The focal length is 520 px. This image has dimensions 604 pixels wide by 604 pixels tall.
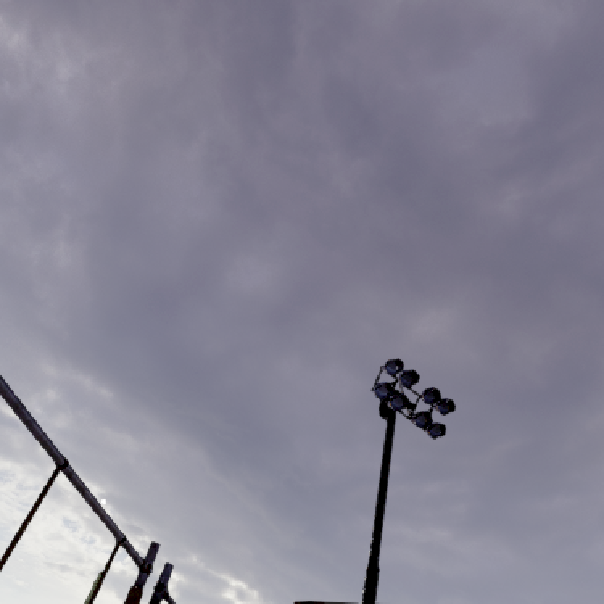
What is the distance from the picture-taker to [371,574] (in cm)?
1258

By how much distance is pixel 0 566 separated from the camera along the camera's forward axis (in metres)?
1.45

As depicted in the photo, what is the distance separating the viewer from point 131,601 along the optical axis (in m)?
2.22

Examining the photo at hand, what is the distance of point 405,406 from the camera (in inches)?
614
